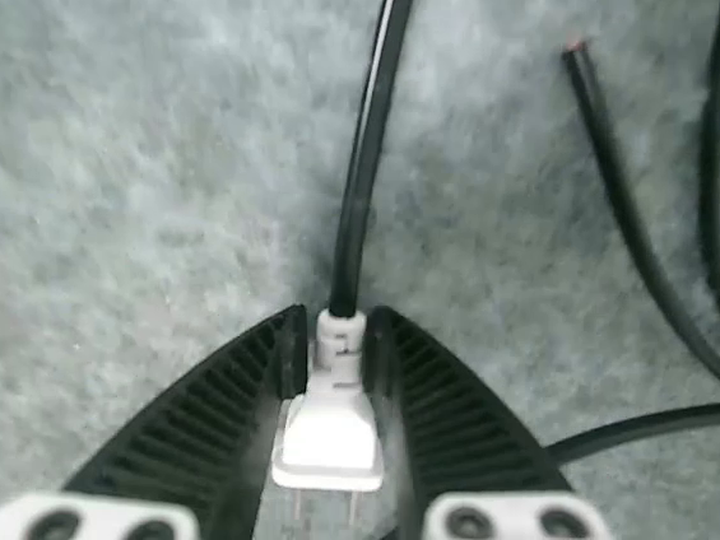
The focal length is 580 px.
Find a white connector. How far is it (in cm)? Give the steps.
Location: (325, 447)
Edges: (327, 310), (327, 489)
Size in pixels = 489 - 310 = 179 px
True size: about 3.7 cm
Distance from the camera = focal length * true size / size in pixels = 580 * 3.7 / 179 = 12.0 cm
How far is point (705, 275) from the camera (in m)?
0.124
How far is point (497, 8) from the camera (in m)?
0.106
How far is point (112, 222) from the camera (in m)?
0.123
